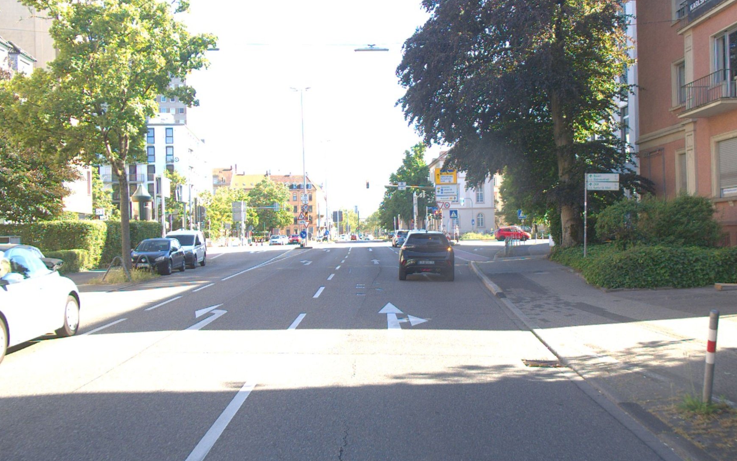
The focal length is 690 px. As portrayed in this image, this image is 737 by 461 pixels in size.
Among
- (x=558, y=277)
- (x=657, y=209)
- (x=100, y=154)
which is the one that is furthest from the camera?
(x=100, y=154)

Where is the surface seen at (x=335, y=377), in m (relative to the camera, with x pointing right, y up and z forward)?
(-0.35, -1.51, 7.41)

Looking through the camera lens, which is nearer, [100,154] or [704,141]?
[704,141]

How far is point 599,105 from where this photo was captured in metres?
28.1

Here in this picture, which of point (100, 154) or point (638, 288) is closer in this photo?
point (638, 288)

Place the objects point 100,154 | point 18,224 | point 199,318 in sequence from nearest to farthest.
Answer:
point 199,318, point 100,154, point 18,224

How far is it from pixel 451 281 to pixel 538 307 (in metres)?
7.53

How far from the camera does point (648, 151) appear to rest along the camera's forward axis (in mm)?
29933

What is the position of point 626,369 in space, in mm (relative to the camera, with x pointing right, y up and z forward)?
(2900, -1485, 7687)

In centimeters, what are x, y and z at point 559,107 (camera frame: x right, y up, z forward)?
(846, 517, 3024)

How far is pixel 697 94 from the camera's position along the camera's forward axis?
2460 cm

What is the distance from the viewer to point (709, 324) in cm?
1025

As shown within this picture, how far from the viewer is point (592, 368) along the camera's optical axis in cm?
793

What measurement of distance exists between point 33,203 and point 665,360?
101 ft

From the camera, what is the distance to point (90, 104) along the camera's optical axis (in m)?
23.5

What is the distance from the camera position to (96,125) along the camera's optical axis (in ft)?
81.7

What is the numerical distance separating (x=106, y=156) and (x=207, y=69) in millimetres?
7152

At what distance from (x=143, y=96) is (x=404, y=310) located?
49.2ft

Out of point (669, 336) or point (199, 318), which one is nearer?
point (669, 336)

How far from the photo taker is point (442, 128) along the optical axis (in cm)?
2842

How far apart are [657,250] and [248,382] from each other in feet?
42.3

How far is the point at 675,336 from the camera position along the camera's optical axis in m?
9.54

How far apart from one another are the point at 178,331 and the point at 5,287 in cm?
288
